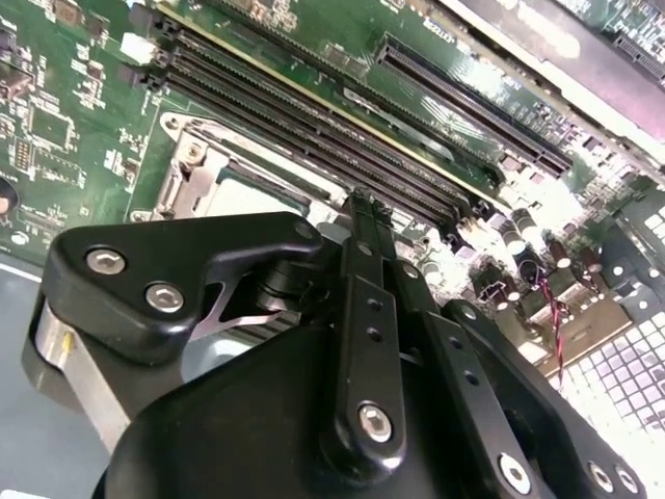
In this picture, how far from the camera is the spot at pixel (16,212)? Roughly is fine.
Around 20 centimeters.
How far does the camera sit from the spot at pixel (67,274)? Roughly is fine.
Around 7 centimeters.
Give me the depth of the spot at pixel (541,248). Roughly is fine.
Around 20 centimeters.
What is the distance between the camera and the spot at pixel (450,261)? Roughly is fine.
Around 21 centimeters.
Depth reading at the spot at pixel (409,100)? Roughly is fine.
Around 16 centimeters.
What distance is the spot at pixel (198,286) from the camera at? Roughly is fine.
Around 8 centimeters.
